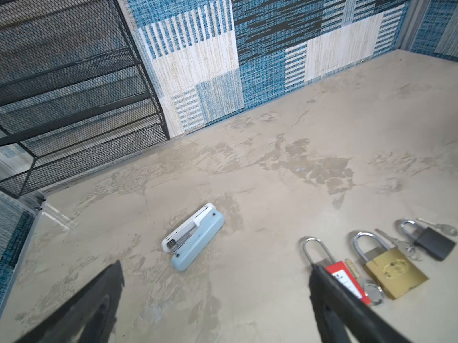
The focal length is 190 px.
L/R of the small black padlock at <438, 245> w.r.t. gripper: right
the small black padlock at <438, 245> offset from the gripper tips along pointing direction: 0.109 meters
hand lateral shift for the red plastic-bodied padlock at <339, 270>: 0.156 meters to the right
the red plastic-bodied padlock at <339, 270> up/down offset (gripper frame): 0.128 meters down
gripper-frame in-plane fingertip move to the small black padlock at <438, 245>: 0.283 meters to the right, 0.105 meters down
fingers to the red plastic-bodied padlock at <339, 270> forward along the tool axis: 0.095 meters
